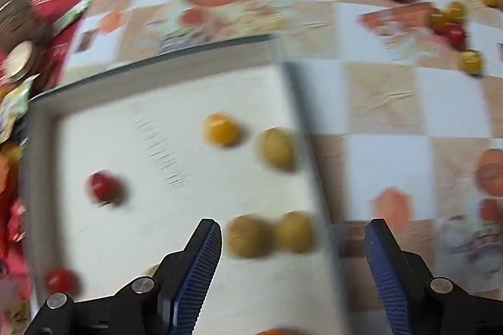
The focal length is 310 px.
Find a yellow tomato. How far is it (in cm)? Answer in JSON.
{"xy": [221, 128], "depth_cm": 20.0}
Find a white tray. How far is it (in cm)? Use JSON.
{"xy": [40, 154], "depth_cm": 18.9}
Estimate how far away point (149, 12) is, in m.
0.252
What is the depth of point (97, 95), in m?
0.211
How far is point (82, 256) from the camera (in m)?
0.183
